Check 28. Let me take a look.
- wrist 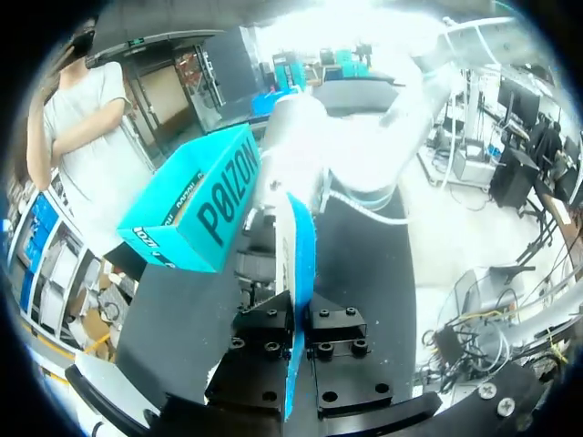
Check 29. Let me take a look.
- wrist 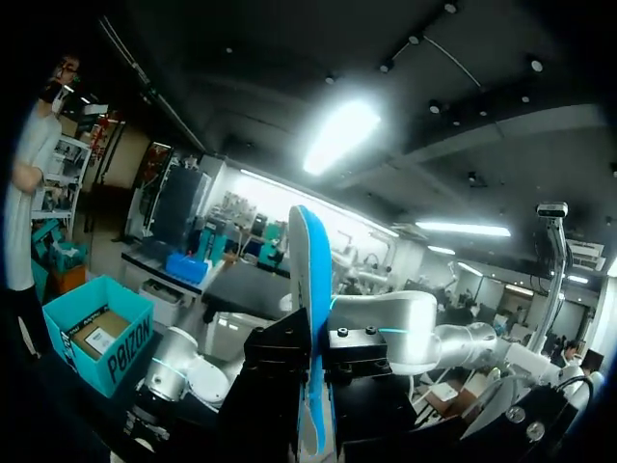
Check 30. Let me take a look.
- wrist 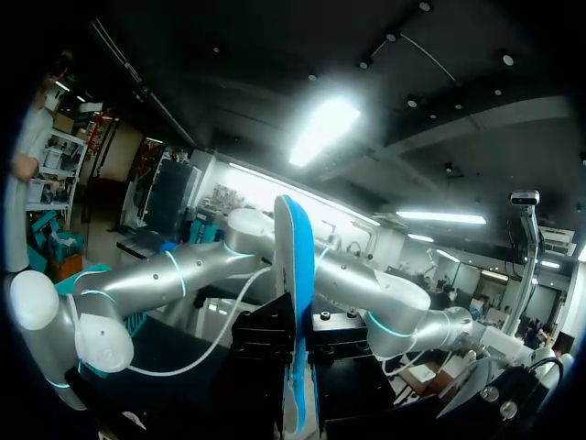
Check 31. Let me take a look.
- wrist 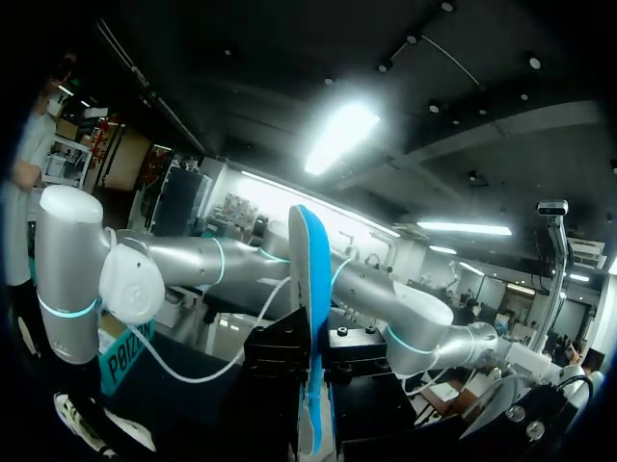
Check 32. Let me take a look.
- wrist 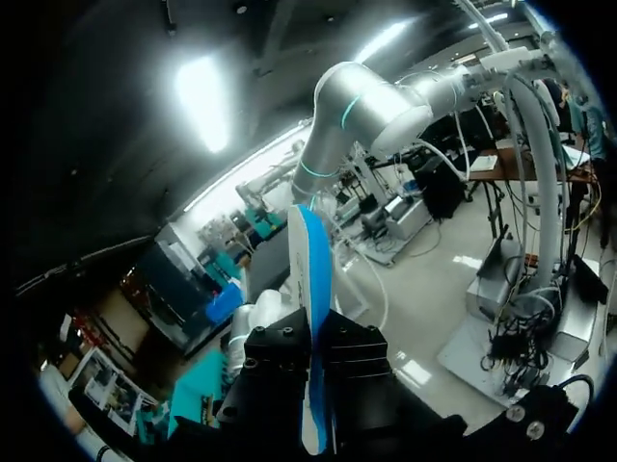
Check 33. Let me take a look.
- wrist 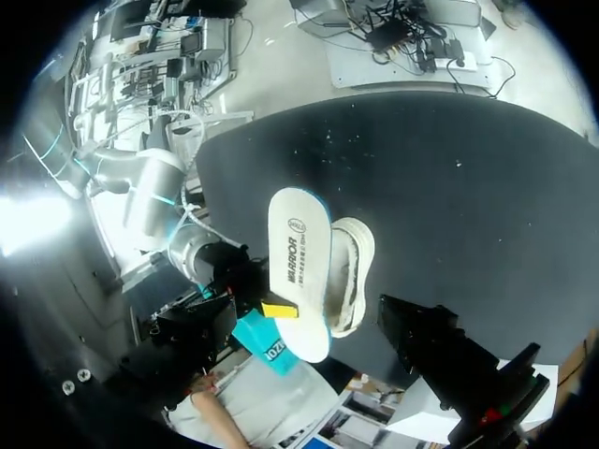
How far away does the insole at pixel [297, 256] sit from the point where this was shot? 0.17 m.
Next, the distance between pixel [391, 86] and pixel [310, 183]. 0.77 m.
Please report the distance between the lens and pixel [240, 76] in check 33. 1.17 m.
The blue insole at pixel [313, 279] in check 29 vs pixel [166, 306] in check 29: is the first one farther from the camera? No.
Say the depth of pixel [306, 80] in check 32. 3.52 m.
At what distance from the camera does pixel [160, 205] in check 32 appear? 4.41 m.
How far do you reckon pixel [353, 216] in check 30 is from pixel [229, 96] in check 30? 4.83 m.
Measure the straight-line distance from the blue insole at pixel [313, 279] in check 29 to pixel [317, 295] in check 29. 0.01 m.
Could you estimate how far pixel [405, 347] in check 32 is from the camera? 1.04 m.
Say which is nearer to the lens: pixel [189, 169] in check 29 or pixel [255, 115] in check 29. Pixel [189, 169] in check 29.
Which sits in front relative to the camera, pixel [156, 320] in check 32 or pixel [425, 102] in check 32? Pixel [425, 102] in check 32.
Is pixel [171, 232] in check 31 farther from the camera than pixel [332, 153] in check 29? No.
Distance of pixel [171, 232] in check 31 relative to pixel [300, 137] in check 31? 2.97 m.
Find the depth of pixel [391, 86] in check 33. 0.65 m.
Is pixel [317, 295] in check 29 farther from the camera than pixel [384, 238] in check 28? No.
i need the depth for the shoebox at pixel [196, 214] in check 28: 0.31 m.
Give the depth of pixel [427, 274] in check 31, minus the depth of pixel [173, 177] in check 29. 4.39 m.
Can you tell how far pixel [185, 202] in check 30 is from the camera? 1.67 m.
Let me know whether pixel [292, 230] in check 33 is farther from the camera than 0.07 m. Yes.
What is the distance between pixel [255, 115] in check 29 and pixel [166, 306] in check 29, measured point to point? 3.51 m.
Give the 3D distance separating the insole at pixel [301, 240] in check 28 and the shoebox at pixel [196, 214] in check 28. 0.28 m.
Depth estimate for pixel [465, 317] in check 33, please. 0.22 m.
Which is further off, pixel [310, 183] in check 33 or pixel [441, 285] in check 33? Pixel [310, 183] in check 33.
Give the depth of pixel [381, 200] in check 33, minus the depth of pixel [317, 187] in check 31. -5.29 m.
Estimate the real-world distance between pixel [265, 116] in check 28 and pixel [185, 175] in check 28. 0.83 m.
